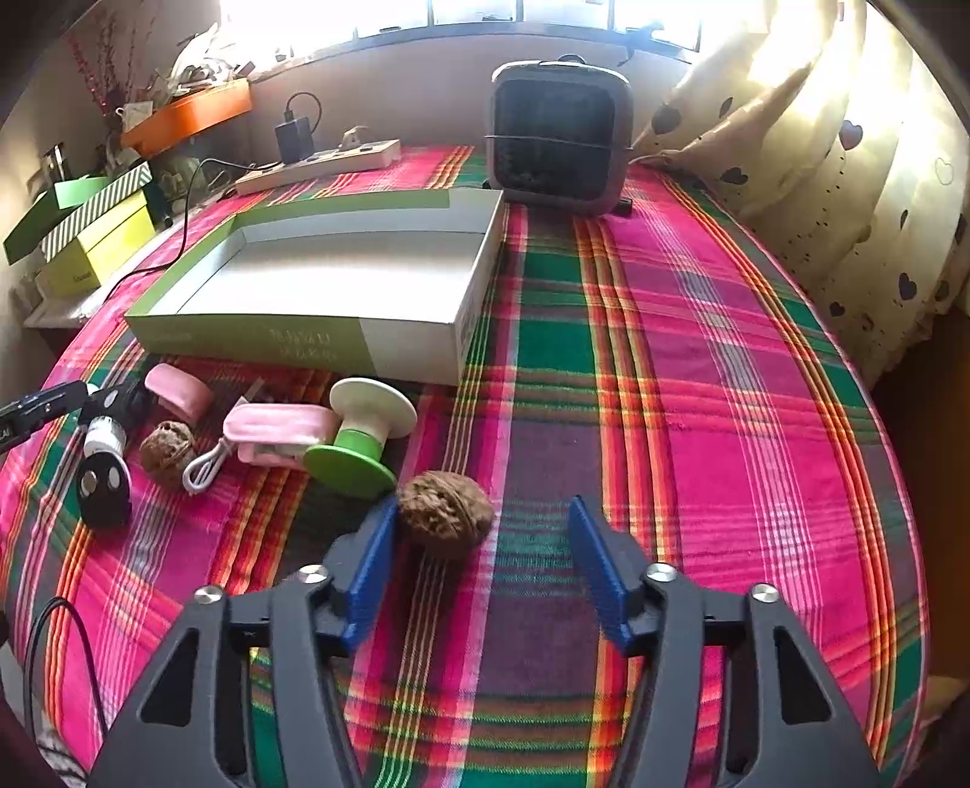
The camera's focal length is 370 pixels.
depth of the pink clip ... 12 cm
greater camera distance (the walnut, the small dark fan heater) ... the small dark fan heater
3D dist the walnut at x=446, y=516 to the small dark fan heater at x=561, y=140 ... 27 cm
